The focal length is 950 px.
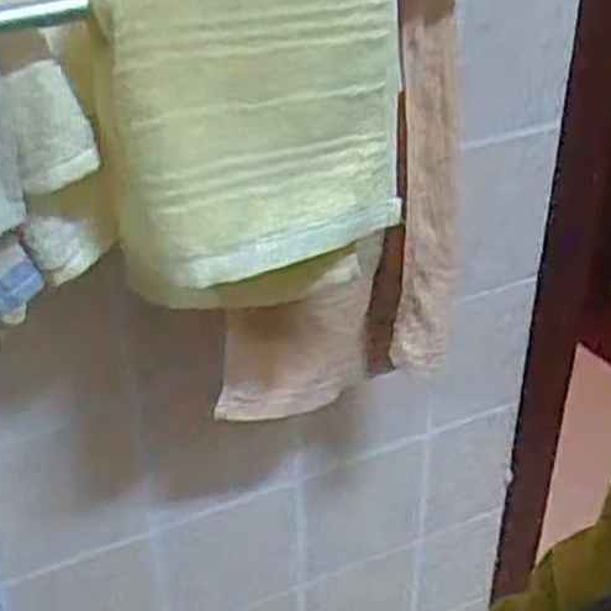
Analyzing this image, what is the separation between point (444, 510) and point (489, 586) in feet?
0.488

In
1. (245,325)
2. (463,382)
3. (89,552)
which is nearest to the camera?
(245,325)

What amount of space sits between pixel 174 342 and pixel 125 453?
127mm

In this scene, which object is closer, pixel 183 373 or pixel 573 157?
pixel 183 373

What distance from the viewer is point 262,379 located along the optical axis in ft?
2.356

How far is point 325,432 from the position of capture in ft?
2.881

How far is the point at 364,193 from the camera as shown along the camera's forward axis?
0.600 meters

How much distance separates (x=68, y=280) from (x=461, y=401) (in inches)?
19.20

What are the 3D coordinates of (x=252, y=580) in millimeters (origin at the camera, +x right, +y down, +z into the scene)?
(-53, 277, 930)

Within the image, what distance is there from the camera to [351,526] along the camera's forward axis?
3.164 ft

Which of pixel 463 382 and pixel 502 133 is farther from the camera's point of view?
pixel 463 382

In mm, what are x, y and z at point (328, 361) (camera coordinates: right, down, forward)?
(18, 44, 740)

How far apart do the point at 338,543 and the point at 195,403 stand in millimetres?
285

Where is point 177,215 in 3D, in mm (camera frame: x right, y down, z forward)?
(-73, -50, 543)

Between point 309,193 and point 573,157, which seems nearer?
point 309,193

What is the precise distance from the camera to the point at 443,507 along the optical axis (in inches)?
40.25

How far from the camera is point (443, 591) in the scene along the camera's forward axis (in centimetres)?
107.7

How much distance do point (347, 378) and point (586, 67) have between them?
0.323 meters

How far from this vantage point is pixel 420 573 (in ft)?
3.442

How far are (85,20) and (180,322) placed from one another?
249 millimetres

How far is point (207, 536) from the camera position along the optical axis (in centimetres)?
87.4

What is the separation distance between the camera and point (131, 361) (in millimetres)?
706

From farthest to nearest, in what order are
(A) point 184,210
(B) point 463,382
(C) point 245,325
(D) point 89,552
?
(B) point 463,382, (D) point 89,552, (C) point 245,325, (A) point 184,210
